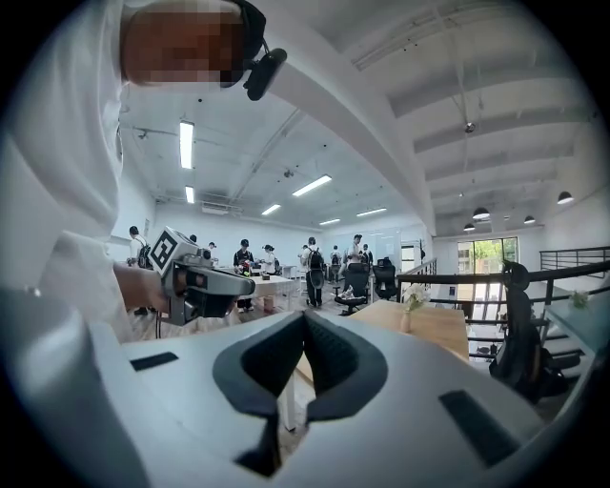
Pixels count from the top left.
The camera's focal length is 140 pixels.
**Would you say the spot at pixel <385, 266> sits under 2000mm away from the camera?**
No

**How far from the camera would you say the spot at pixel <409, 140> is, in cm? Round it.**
About 244cm.

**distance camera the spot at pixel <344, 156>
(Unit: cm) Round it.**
I'd say 325cm.

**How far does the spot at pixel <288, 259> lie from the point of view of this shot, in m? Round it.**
About 6.40m.

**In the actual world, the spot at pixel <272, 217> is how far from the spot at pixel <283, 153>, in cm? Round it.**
~345cm

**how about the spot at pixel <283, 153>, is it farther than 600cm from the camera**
No

